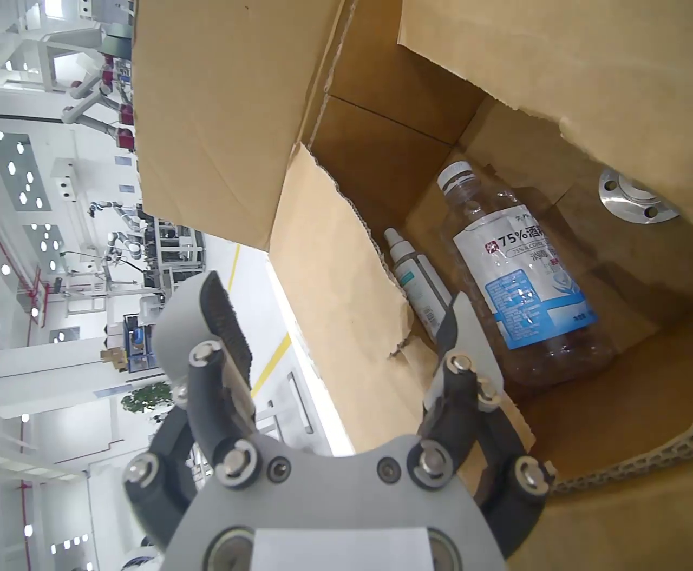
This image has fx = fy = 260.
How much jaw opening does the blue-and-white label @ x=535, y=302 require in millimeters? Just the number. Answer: 54
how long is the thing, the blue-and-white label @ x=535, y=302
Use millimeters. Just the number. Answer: 93
